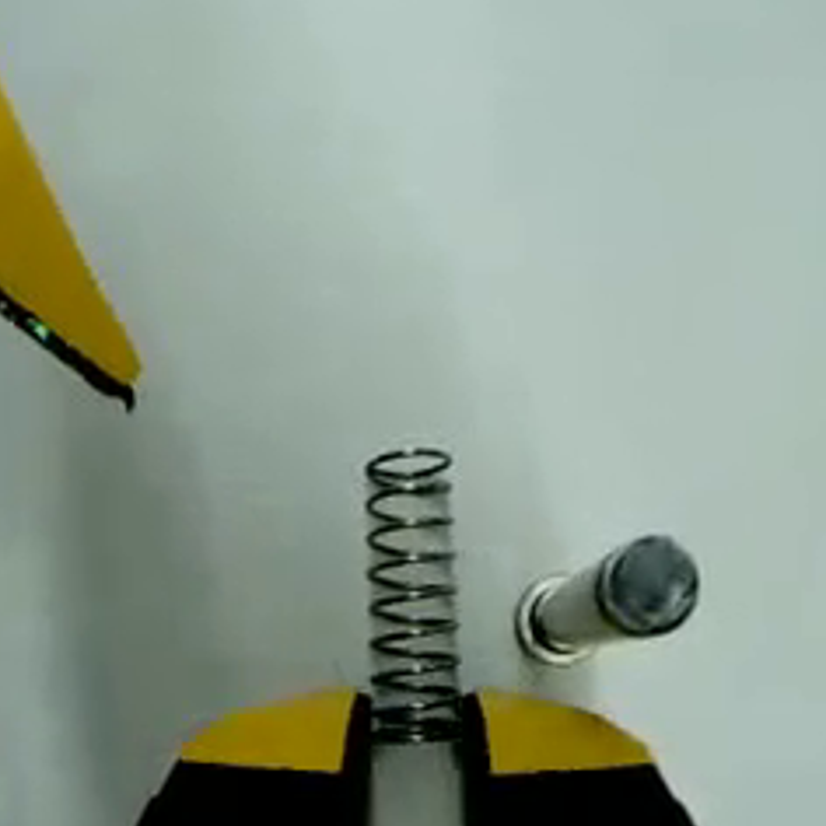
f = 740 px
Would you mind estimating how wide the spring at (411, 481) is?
Approximately 1.6 centimeters.
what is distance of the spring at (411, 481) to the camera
Approximately 13.6 centimeters.
